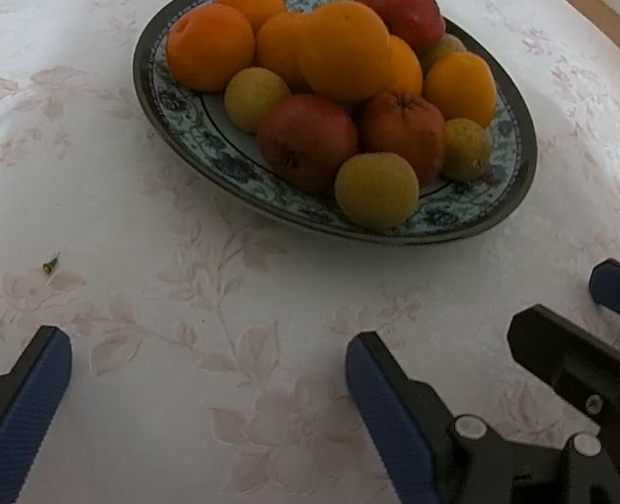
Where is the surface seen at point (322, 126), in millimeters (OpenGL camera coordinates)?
(5, 38, -131)

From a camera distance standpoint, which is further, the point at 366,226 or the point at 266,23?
the point at 266,23

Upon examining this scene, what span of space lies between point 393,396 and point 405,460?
0.049 ft

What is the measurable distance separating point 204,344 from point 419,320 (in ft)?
0.22

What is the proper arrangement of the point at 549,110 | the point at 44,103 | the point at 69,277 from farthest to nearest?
the point at 549,110 → the point at 44,103 → the point at 69,277

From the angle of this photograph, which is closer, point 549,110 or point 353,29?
point 353,29

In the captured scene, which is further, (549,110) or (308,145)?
(549,110)

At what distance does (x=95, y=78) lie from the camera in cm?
16.6

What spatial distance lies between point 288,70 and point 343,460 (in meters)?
0.13

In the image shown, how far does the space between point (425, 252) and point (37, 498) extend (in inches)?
5.65

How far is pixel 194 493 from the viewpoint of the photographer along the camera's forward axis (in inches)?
3.95

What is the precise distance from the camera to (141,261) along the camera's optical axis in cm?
12.9

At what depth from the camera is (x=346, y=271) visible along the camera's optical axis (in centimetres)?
14.3

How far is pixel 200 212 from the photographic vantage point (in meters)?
0.14

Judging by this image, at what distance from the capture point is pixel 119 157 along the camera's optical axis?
14.7 cm

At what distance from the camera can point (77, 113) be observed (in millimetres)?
154

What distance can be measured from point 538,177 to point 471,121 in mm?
60

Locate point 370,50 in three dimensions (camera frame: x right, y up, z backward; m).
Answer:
(0.021, 0.062, -0.128)

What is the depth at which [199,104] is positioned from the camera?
0.522 ft

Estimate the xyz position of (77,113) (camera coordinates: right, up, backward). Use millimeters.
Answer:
(-92, 56, -154)

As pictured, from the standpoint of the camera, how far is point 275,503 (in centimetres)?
10.4

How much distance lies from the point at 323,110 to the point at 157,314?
0.08 metres

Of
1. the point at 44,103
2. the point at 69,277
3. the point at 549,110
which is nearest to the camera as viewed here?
the point at 69,277
